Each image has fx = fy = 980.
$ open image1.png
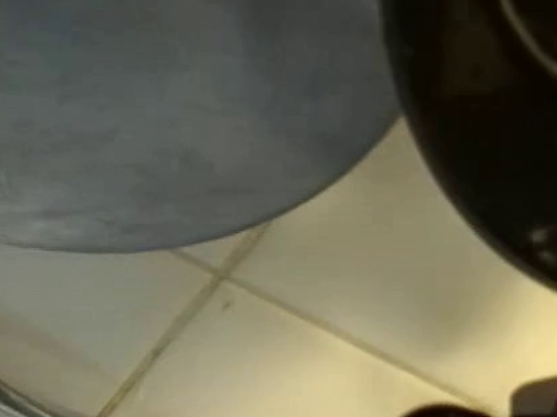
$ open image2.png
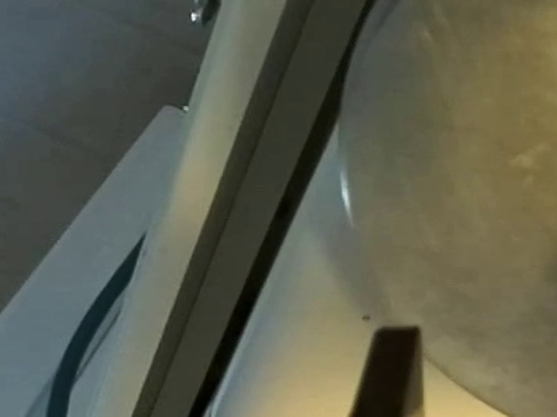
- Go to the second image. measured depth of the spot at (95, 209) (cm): 111.8
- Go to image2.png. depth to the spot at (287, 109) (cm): 29.7
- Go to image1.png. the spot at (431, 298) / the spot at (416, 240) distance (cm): 1.9
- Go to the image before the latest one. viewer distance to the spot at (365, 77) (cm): 17.7
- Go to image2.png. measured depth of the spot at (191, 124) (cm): 32.4
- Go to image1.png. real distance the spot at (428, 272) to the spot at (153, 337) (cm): 7.6
